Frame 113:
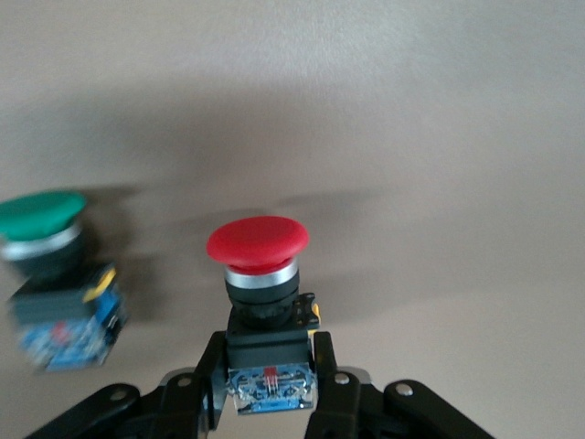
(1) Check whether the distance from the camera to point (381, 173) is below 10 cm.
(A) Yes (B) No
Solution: B
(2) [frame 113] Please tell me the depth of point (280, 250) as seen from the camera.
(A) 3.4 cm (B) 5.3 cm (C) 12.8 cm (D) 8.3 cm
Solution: C
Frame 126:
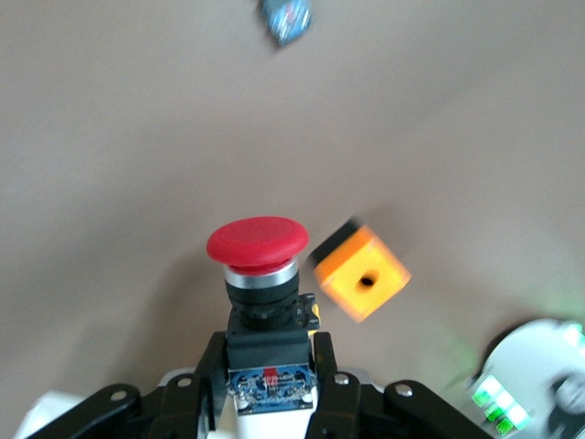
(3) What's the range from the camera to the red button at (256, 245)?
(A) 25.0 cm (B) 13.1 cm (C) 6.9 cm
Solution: B
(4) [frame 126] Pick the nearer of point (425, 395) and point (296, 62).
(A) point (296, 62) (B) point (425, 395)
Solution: B
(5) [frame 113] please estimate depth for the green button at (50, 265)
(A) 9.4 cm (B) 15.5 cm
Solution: B
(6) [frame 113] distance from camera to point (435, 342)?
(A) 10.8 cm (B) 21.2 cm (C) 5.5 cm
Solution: B
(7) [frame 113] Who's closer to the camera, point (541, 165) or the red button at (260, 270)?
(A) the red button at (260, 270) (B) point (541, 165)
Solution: A
